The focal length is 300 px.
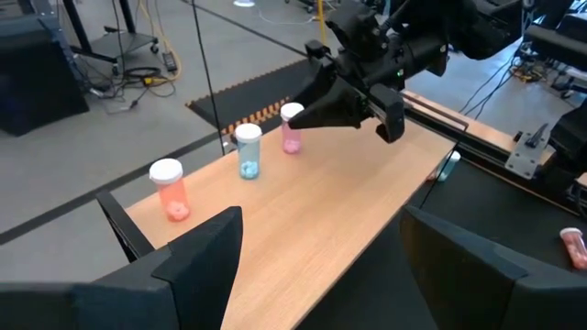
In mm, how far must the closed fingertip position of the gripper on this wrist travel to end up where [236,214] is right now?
33

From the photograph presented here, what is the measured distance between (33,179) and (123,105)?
773 millimetres

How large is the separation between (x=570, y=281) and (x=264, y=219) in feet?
0.845

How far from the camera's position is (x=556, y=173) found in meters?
0.550

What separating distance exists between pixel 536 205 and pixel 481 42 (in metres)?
0.400

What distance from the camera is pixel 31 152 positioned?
1728mm

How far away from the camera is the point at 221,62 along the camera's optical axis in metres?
2.744

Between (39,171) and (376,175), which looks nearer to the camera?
(376,175)

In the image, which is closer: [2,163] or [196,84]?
[2,163]

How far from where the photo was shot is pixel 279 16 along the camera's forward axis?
382.0 centimetres

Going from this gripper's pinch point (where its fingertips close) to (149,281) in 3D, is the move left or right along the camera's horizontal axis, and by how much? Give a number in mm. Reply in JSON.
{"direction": "left", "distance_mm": 38}

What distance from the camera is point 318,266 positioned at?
0.264 metres

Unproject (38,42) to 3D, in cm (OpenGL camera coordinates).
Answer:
(-150.5, 73.5, -172.3)

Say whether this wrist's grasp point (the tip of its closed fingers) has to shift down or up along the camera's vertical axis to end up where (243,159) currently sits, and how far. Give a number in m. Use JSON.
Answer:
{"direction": "up", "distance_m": 0.028}

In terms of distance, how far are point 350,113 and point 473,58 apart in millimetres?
165

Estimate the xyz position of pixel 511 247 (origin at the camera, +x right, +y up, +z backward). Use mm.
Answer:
(351, -129, -478)

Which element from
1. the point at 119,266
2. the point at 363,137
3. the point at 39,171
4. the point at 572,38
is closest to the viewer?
the point at 363,137

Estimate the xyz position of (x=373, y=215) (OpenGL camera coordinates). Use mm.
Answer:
(83, -51, -315)

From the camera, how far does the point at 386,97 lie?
28.1cm

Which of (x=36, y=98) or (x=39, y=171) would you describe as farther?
(x=36, y=98)

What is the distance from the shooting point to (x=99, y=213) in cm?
145.5

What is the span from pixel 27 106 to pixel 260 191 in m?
2.232

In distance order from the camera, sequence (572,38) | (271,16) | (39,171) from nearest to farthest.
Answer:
1. (572,38)
2. (39,171)
3. (271,16)

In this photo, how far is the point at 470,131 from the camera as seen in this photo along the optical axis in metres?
0.713

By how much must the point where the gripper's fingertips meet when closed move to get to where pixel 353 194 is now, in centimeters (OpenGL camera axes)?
(5.5, -1.1, -22.4)

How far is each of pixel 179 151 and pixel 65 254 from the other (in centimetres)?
78.3

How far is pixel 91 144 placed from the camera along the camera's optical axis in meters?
1.821
